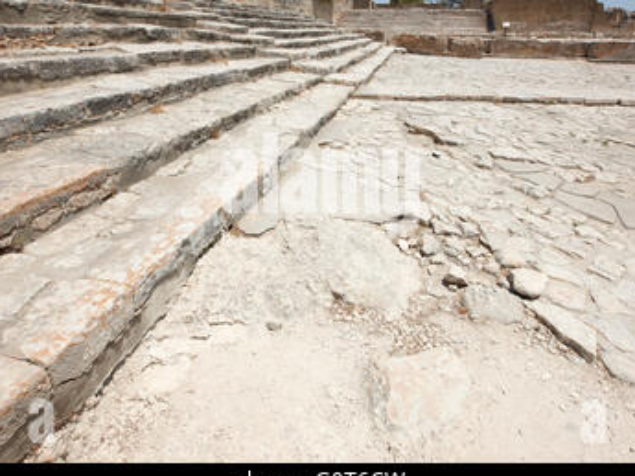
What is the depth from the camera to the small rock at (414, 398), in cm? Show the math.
Opposite edges: (369, 393), (468, 393)
True size parallel to the image plane ≈ 29.8 cm
Size in pixels = 468 - 369 = 99 px
Focal length ≈ 360 px
Distance from the camera = focal length · true size / size in pixels = 360 · 29.8 / 99 = 108.4 cm
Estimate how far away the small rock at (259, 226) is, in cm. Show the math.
Opposite edges: (235, 225), (277, 225)
True size parallel to the image plane ≈ 21.1 cm
Size in pixels = 277 - 235 = 42 px
Distance from the camera = focal length · true size / size in pixels = 360 · 21.1 / 42 = 180.9 cm
